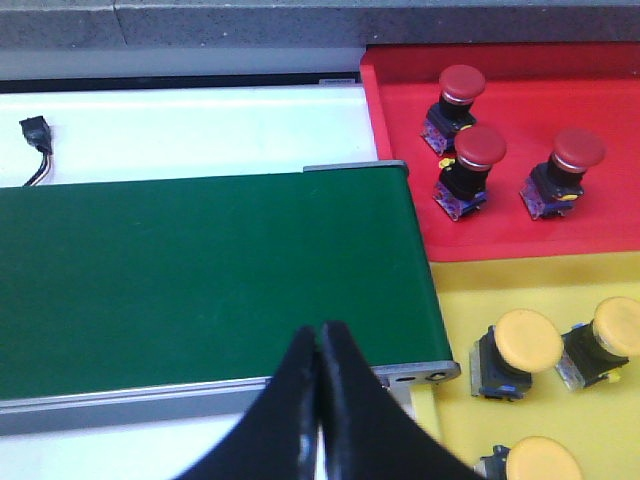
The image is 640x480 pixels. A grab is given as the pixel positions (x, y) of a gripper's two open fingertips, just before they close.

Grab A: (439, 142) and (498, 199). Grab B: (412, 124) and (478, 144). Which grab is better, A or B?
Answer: A

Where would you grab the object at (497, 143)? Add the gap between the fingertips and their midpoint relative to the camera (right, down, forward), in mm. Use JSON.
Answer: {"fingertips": [[434, 155], [508, 180]], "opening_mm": 60, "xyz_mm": [123, -48, 394]}

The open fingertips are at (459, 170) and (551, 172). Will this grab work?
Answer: No

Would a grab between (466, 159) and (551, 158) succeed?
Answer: No

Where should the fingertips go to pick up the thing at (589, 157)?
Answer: [[529, 154], [600, 189]]

